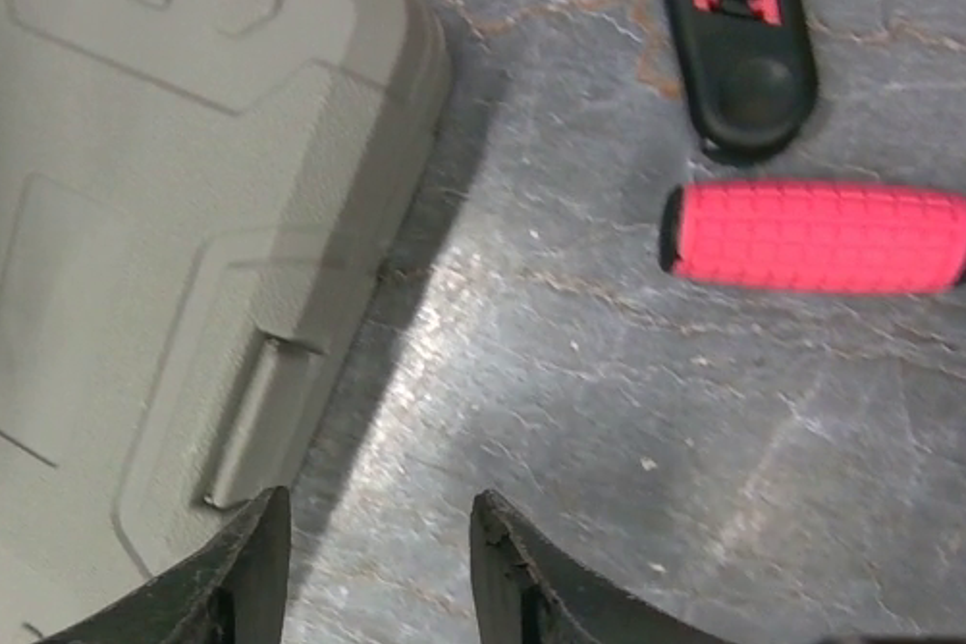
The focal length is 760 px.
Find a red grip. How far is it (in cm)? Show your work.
Position in the image: (843, 238)
Edges: (820, 289), (825, 183)
Span in the image = sqrt((825 - 820)^2 + (289 - 183)^2) = 106 px
Physical span ≈ 2.1 cm
Distance = focal length * physical span / span in the image = 760 * 2.1 / 106 = 15.1 cm
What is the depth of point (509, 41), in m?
0.18
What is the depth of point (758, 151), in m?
0.16
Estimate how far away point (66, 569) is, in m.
0.19
